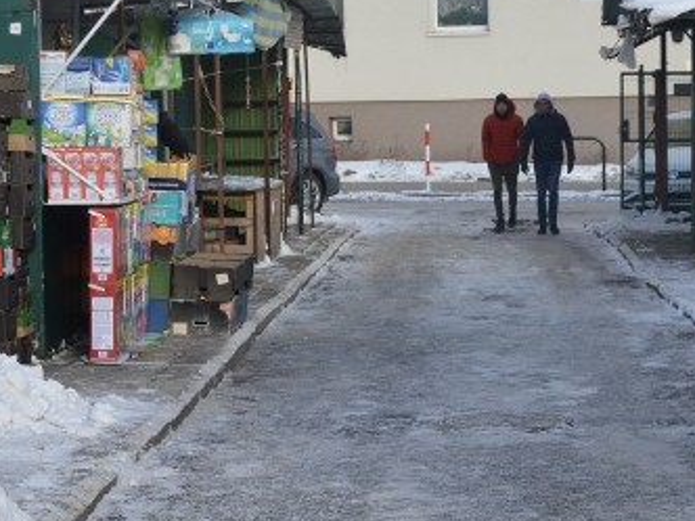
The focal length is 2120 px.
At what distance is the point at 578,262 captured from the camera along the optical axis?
22.7 m

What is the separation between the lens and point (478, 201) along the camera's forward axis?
1374 inches

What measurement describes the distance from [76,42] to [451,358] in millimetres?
3499

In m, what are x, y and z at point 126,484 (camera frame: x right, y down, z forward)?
(-1.05, 1.07, 10.15)

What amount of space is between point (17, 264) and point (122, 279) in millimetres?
1135

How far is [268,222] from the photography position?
22.9m

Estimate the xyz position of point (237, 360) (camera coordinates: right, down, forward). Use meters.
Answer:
(-0.77, 0.71, 14.89)

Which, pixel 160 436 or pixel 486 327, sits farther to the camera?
pixel 486 327

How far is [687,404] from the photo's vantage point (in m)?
12.5

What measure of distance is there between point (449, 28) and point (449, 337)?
2683 cm

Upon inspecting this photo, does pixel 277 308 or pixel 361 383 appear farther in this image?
pixel 277 308

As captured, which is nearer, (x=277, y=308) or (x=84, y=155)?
(x=84, y=155)

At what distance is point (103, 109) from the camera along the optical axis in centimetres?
1409

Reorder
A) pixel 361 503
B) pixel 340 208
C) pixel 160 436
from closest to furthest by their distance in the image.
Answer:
pixel 361 503, pixel 160 436, pixel 340 208

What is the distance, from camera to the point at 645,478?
1013 cm

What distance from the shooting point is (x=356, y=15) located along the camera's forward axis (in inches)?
1675

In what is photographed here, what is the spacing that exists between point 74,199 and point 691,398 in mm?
4223

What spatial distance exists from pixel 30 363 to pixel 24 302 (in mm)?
407

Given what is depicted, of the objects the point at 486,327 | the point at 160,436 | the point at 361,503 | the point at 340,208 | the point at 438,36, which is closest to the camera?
the point at 361,503

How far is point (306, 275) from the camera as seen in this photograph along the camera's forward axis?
69.3 feet

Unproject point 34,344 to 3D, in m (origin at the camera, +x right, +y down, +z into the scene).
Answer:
(-2.05, 0.55, 14.01)

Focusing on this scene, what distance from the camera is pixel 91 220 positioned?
547 inches

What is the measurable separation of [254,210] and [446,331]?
15.6ft
